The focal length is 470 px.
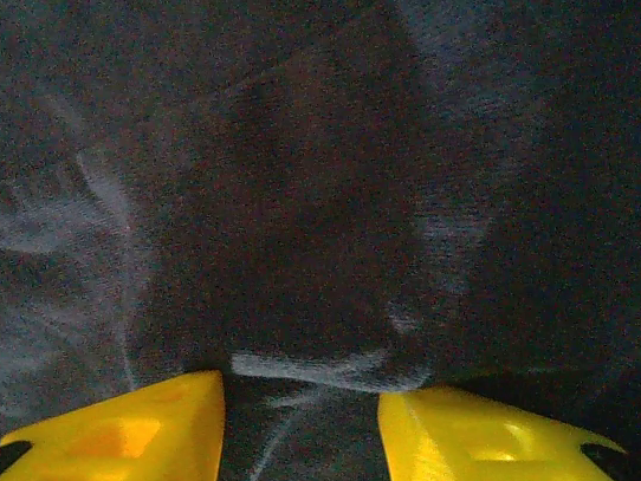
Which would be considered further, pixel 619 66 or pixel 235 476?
pixel 235 476

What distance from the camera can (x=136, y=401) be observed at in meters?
0.08

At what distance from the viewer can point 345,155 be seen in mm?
72

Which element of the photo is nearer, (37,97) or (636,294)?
(636,294)

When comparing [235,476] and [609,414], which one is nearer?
[609,414]

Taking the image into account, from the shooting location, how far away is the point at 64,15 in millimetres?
79

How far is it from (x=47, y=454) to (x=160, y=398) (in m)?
0.02

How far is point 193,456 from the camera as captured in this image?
0.235 ft

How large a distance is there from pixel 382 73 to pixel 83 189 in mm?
62

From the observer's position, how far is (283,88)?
0.07 m

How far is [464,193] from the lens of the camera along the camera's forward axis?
0.230 ft

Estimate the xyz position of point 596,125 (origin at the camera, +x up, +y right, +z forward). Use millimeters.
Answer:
(15, 36, 62)

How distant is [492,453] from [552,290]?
0.03 metres

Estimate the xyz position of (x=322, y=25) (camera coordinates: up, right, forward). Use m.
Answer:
(0.031, 0.000, 0.067)

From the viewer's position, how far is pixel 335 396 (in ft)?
0.30

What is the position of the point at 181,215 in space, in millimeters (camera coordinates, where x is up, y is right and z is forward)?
(5, -26, 86)

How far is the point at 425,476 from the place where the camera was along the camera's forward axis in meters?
0.07

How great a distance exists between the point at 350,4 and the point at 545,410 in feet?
0.24

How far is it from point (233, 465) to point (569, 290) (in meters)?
0.08

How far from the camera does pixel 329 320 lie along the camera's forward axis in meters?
0.09
